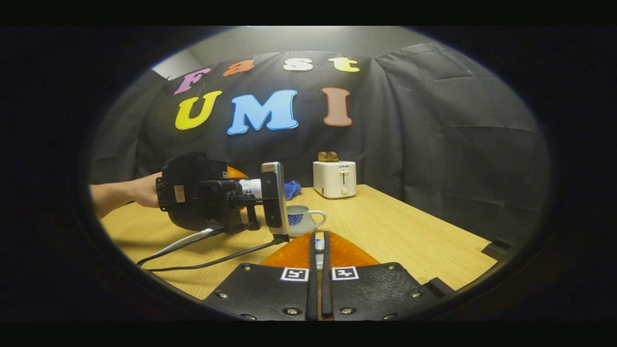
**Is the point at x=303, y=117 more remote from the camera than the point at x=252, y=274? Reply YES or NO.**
YES.

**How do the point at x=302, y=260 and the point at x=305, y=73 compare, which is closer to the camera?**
The point at x=302, y=260.

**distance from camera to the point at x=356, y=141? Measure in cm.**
76.9 cm.

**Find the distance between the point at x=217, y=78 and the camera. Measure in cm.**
63.5 cm.

